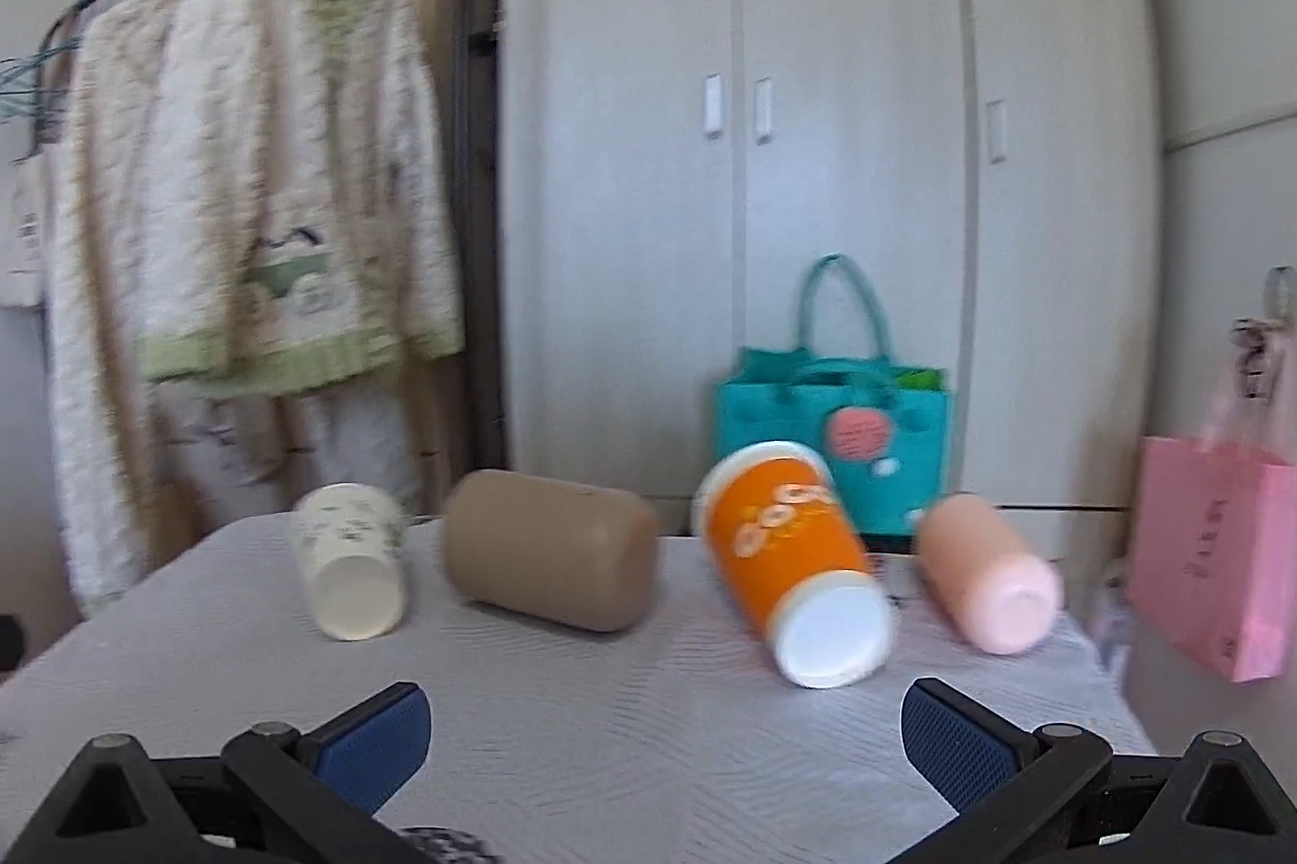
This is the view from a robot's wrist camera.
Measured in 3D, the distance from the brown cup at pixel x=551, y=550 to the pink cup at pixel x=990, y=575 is 8.8 inches.
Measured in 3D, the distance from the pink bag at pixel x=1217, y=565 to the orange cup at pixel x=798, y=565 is 28.5 inches.
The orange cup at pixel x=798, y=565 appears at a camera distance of 13.2 inches.
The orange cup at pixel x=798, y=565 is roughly 2.9 inches across.
